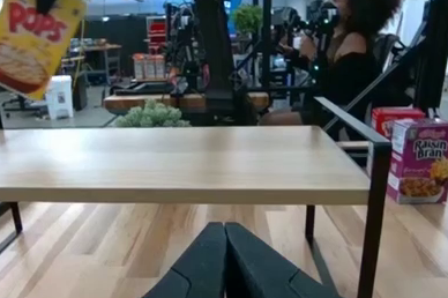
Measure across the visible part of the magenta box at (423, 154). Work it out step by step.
True size: about 12.7 cm
Opposite edges: (419, 202), (426, 119)
Size in pixels = sqrt((426 - 419)^2 + (202 - 119)^2) = 83 px
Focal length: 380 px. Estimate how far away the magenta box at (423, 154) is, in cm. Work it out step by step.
Depth = focal length * true size / size in pixels = 380 * 12.7 / 83 = 58.1 cm
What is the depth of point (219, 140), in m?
0.405
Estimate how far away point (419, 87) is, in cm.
68.1
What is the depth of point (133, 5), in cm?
353.2
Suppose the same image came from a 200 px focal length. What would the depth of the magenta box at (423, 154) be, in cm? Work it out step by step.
Depth = focal length * true size / size in pixels = 200 * 12.7 / 83 = 30.6 cm
